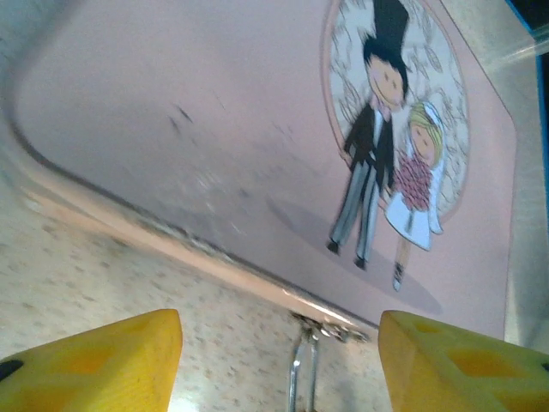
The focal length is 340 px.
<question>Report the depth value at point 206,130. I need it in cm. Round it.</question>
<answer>9 centimeters</answer>
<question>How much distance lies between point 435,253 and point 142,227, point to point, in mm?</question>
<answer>128 millimeters</answer>
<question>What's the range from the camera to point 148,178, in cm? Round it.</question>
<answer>8 centimeters</answer>
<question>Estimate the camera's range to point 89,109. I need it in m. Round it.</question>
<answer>0.07 meters</answer>
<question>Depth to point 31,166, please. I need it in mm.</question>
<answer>64 millimeters</answer>
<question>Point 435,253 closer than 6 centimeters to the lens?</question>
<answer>No</answer>
